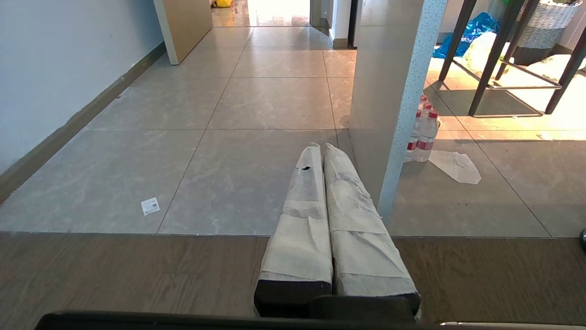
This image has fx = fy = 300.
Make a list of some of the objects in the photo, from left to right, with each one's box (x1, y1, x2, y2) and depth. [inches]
- small white paper label: [141, 197, 160, 216], 40.4 in
- wooden door: [153, 0, 212, 65], 83.1 in
- plastic water bottle: [404, 110, 421, 162], 45.0 in
- plastic water bottle: [412, 108, 438, 162], 43.3 in
- plastic water bottle: [419, 101, 433, 118], 44.4 in
- white paper sheet: [429, 150, 481, 184], 45.9 in
- blue plastic bag: [433, 12, 499, 59], 81.2 in
- white plastic bag: [463, 32, 510, 78], 75.5 in
- gray wicker basket: [513, 0, 583, 65], 69.3 in
- white plastic bag: [526, 55, 586, 82], 71.4 in

